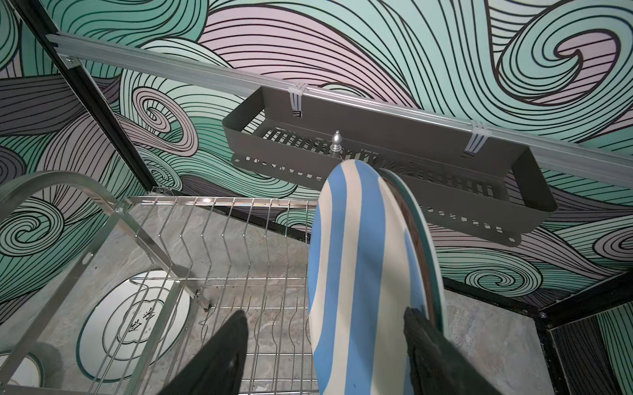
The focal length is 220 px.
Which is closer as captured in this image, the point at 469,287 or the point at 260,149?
the point at 260,149

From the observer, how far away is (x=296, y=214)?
0.63 m

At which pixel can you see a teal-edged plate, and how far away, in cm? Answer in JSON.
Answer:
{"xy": [422, 222], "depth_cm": 11.1}

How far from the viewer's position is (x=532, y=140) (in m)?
0.30

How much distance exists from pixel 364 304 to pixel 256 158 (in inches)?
8.78

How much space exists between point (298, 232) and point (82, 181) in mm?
486

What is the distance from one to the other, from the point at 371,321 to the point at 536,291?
2.101 feet

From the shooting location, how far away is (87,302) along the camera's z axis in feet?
1.61

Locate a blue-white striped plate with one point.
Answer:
[359, 256]

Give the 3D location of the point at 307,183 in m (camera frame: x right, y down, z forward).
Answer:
(-0.024, -0.013, 0.300)

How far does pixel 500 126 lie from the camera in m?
0.33

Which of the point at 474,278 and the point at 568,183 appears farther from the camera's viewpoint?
the point at 474,278

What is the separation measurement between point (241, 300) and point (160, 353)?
0.17 metres

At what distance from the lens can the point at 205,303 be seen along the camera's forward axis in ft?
1.62

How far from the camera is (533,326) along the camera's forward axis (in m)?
0.52

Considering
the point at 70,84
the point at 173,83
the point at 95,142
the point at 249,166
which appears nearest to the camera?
the point at 249,166

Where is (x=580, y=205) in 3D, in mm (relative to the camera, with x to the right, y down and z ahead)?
(421, 17, 367)

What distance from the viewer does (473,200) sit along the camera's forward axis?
241mm

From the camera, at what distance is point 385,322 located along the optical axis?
127 mm
